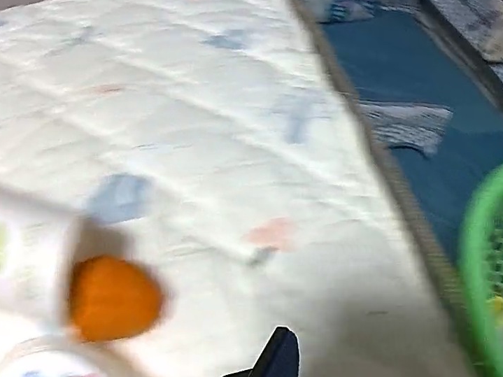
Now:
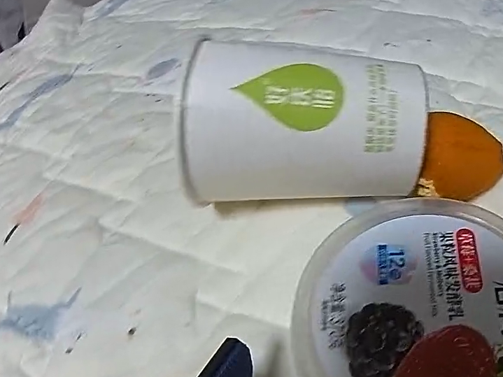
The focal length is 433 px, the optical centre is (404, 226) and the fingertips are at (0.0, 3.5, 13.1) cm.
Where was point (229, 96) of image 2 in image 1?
out of view
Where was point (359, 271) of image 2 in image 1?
out of view
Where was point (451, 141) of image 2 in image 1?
[94, 294]
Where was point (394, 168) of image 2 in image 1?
[46, 311]
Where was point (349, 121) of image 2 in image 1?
[7, 276]
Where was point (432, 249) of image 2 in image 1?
out of view
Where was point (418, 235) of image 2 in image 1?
[57, 370]
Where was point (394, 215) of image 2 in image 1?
[50, 347]
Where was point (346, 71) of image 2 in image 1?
[10, 232]
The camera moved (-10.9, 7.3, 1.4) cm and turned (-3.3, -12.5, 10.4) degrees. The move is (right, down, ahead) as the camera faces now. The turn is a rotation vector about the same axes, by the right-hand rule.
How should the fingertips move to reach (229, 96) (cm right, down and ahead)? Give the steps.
In image 1: out of view, so can't triangulate
Depth ≈ 12.3 cm
Right of the camera ≈ -5.5 cm
Down from the camera ≈ -4.1 cm
Offset = (right, down, depth) - fingertips = (-5.5, -4.1, 12.3) - (0.0, 3.5, 13.1) = (-5.5, -7.6, -0.8) cm
Is that point where the fingertips would close? no
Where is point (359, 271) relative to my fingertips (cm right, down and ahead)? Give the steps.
In image 1: out of view, so can't triangulate
Depth ≈ 13.9 cm
Right of the camera = (x - centre x) · depth / focal length = (359 - 404) · 13.9 / 433 = -1.4 cm
Down from the camera = (y - centre y) · depth / focal length = (271 - 226) · 13.9 / 433 = 1.4 cm
Offset = (right, down, depth) - fingertips = (-1.4, 1.4, 13.9) - (0.0, 3.5, 13.1) = (-1.4, -2.1, 0.8) cm
Is that point where the fingertips would close? maybe
